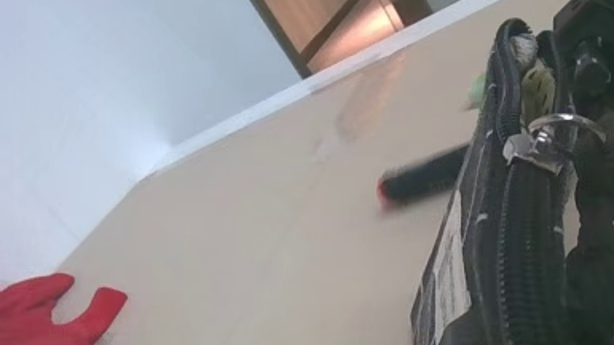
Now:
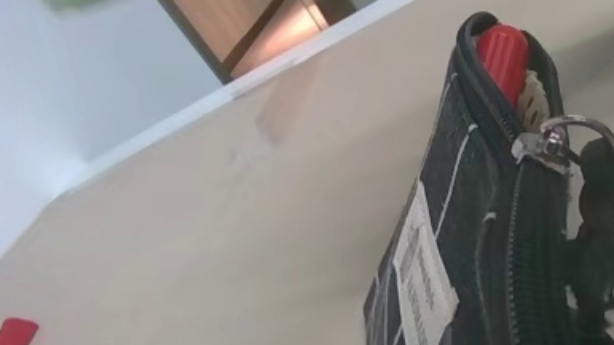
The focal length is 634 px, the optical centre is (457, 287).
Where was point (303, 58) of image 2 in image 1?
[378, 57]
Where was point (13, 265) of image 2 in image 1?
[102, 240]
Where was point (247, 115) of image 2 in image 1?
[329, 106]
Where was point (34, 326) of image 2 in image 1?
[123, 296]
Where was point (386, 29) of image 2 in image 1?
[469, 27]
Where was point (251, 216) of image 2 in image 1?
[332, 201]
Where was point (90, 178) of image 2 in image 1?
[175, 161]
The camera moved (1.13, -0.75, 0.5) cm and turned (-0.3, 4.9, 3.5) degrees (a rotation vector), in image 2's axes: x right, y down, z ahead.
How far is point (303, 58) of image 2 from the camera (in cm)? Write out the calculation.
Same point in image 1: (378, 57)
Lens distortion: small
With the camera's turn undone = (378, 57) rotated by (0.3, -4.9, -3.5) degrees = (308, 57)
Shift in x = 308 − 303 = 5 px, too small to triangulate
Estimated depth ≈ 69.1 cm
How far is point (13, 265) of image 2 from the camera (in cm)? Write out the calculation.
Same point in image 1: (102, 240)
Lens distortion: too large to triangulate
Estimated depth ≈ 67.3 cm
